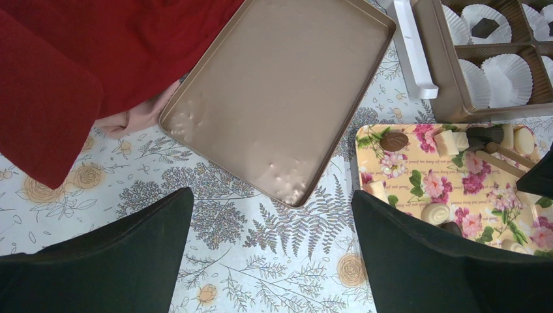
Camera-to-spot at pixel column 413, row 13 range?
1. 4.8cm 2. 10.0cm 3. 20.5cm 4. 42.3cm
4
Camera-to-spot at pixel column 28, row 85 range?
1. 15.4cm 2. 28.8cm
1
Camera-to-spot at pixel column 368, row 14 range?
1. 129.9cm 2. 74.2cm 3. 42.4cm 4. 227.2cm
3
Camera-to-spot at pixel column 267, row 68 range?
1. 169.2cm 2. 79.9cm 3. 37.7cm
3
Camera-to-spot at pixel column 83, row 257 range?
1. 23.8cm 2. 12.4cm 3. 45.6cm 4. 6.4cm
4
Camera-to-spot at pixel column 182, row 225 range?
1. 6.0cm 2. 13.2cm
2
